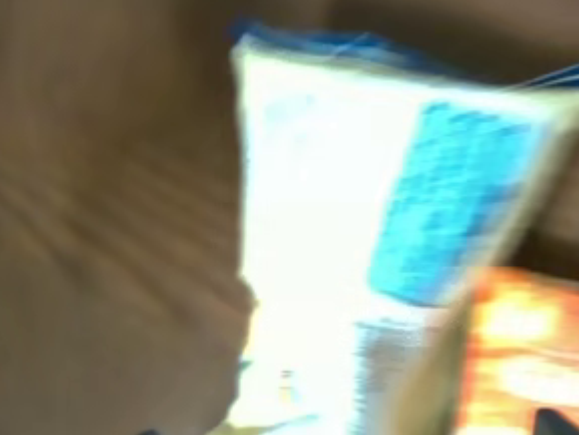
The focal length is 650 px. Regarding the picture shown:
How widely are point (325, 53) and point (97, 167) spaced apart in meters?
0.176

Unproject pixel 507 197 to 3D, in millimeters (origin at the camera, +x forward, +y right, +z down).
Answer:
(186, 64, -6)

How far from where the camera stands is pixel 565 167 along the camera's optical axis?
0.221m

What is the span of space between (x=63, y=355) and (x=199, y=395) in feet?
0.302

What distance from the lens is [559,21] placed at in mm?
231

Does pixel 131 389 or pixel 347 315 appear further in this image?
pixel 131 389

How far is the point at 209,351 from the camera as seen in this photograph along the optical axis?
11.46 inches

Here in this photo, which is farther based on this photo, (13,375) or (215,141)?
(13,375)

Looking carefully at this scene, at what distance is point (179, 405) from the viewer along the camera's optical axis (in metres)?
0.295

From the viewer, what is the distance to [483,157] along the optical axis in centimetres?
18.2

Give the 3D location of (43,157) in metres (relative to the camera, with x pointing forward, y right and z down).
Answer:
(0.375, -0.137, -0.033)

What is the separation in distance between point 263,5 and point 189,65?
0.048 m

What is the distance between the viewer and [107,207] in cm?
34.0

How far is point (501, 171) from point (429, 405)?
78mm

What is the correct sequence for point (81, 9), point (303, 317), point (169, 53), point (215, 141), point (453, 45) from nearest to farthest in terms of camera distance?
point (303, 317), point (453, 45), point (215, 141), point (169, 53), point (81, 9)

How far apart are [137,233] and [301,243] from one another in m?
0.143

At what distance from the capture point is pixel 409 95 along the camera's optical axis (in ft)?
0.625

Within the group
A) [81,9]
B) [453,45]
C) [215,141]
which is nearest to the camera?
[453,45]

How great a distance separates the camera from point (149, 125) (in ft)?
1.093

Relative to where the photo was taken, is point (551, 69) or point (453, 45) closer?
point (551, 69)

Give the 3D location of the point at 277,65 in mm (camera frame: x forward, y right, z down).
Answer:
(223, -4, -51)

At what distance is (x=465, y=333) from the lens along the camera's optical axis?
0.676 feet

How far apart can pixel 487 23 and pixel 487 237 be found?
0.100 m
